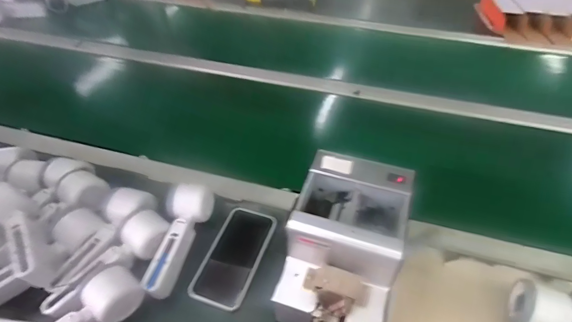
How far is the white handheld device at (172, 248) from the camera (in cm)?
47.0
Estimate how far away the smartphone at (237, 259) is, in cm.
48.4
